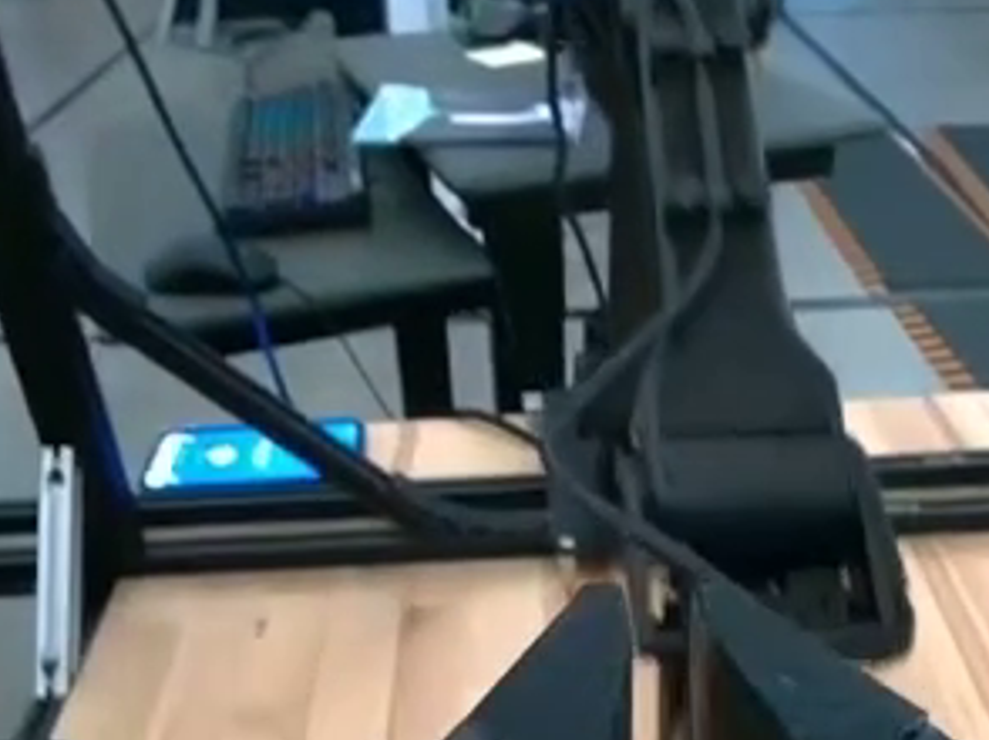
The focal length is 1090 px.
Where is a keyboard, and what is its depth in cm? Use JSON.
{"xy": [294, 179], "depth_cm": 111.3}
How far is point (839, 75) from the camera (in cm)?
478.5
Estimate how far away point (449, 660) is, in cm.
66.8
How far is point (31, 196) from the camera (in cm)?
59.8
